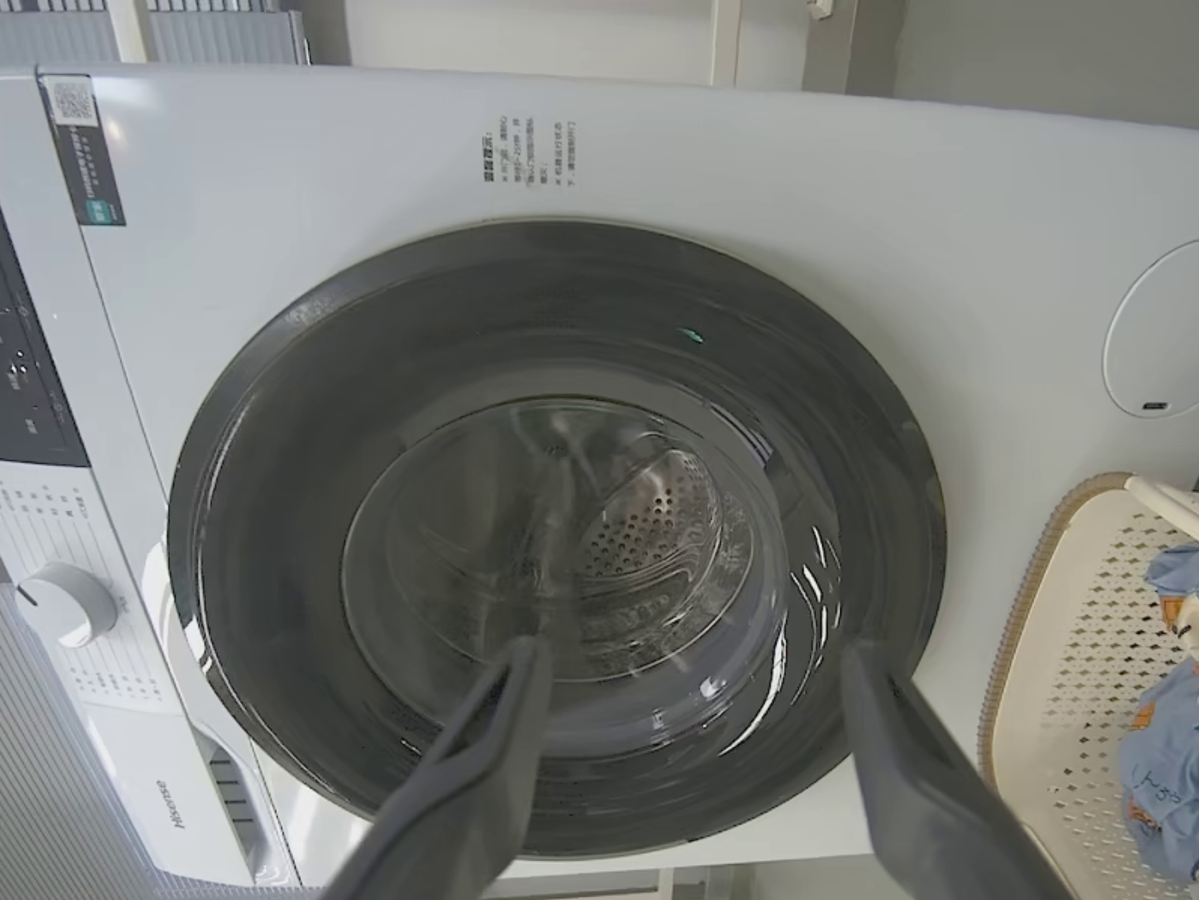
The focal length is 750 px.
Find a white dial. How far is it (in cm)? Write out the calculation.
Location: (68, 604)
Endpoints: (42, 568), (91, 640)
Size in pixels = √((91 − 42)² + (640 − 568)²) = 87 px
Real size ≈ 5.3 cm
Depth = focal length × real size / size in pixels = 750 × 5.3 / 87 = 45.7 cm
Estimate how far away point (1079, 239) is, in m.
0.415
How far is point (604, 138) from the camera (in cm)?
36.4
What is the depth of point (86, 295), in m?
0.374
